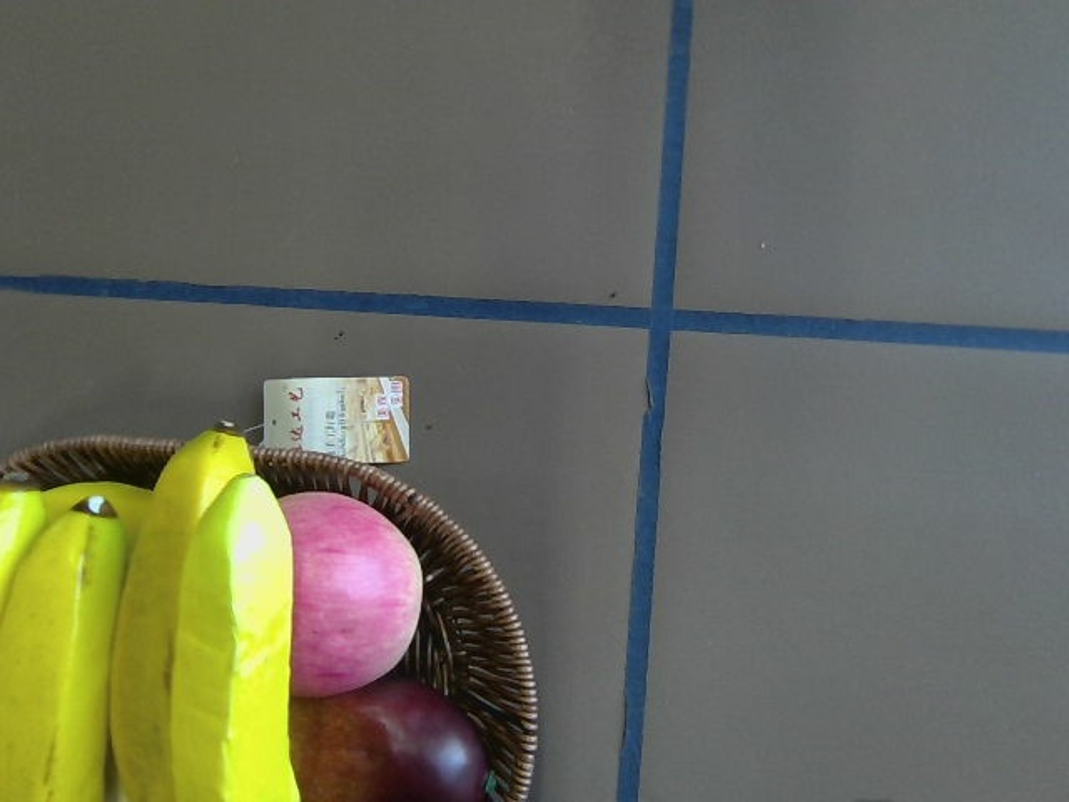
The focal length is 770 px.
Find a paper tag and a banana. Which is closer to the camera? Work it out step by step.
Paper tag: pixel (354, 416), depth ≈ 37.9 cm
Banana: pixel (236, 602), depth ≈ 26.3 cm
Compare the depths: 26.3 < 37.9
Closer: banana
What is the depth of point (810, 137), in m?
0.364
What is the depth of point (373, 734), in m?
0.315
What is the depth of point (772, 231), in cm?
36.5
